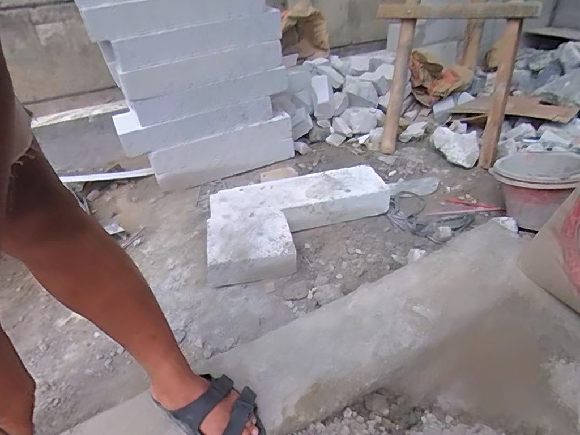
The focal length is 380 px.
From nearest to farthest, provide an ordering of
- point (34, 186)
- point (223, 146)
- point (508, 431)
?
point (34, 186) < point (508, 431) < point (223, 146)

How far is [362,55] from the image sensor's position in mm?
1967

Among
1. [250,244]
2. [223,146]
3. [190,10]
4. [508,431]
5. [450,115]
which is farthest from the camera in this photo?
[450,115]

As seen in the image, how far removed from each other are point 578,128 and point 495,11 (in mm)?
525

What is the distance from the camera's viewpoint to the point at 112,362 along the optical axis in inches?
35.36

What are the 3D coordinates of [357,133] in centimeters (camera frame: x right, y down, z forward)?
(30.1, -37.5, 169.7)

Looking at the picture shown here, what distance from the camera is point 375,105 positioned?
5.657 feet

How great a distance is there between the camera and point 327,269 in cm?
110.8

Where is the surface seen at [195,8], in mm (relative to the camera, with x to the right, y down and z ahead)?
(-295, -650, 1176)

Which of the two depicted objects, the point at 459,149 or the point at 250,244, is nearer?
the point at 250,244

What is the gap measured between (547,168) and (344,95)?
0.899 metres

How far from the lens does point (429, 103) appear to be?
174.7cm

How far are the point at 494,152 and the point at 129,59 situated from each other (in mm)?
1352

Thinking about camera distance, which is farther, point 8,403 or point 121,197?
point 121,197

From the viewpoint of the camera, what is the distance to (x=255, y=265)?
1022 mm

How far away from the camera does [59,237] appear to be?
0.526 meters

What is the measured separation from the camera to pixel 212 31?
1.247 meters

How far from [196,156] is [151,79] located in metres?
0.313

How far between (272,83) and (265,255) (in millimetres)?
711

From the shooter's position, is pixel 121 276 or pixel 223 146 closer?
pixel 121 276

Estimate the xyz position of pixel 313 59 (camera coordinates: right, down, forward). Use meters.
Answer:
(0.115, -0.775, 1.849)

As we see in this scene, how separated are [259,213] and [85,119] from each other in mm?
998

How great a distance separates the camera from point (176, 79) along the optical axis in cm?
130.6
